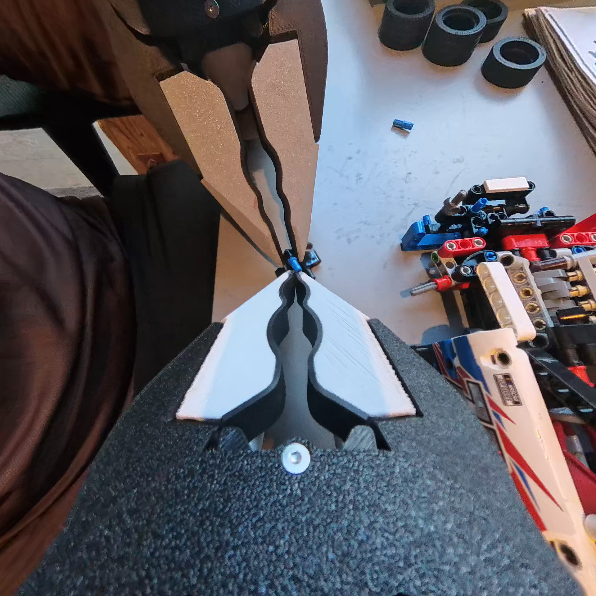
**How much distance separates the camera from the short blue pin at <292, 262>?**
15.2cm.

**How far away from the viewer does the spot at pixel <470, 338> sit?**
11.4cm.

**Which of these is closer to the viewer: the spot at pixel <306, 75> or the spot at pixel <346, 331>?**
The spot at pixel <346, 331>.

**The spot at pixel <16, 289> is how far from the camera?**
16.5cm.

